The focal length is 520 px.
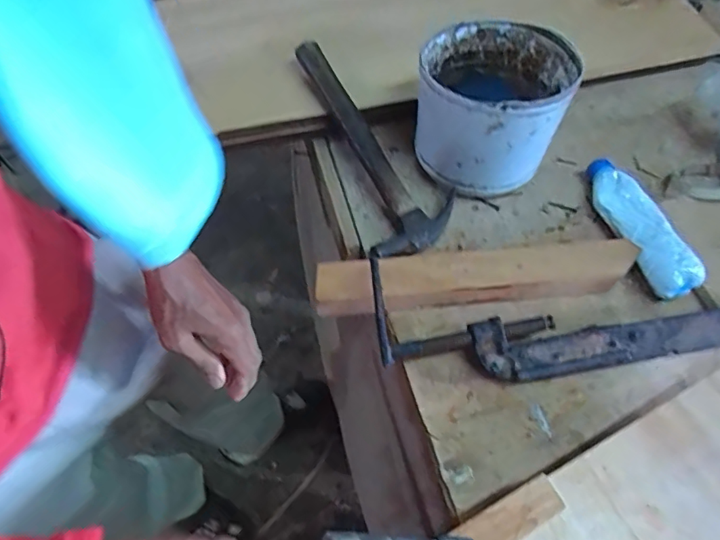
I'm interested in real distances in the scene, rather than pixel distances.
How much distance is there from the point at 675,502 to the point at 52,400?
58.2 cm

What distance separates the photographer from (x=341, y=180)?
681mm

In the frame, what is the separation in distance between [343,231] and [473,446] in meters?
0.290

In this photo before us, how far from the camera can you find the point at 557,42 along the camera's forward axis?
589 millimetres

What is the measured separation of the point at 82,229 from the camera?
0.580 m

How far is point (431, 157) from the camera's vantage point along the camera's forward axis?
64.2cm

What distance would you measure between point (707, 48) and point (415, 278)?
0.624 meters

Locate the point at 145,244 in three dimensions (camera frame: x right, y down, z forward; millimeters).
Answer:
(-83, -10, 201)

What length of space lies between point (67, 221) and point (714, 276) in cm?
71.6

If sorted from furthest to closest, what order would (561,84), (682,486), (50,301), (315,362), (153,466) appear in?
1. (315,362)
2. (153,466)
3. (561,84)
4. (50,301)
5. (682,486)

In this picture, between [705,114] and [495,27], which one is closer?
[495,27]

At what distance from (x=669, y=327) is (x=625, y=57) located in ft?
1.686

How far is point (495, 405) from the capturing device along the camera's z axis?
1.720 ft

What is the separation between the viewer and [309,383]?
140.3 cm

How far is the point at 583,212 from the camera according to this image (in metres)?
0.647

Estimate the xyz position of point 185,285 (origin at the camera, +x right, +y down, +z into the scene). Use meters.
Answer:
(-0.157, 0.014, 0.469)

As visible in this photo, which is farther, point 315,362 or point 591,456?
point 315,362

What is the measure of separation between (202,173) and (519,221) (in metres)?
0.502

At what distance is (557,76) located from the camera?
60.9 cm

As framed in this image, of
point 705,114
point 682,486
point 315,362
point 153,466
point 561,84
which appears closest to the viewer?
point 682,486

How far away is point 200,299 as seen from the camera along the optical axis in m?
0.474

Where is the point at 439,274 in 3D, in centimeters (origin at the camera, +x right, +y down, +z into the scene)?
(8.3, 0.5, 54.8)

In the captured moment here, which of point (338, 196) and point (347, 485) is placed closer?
point (338, 196)
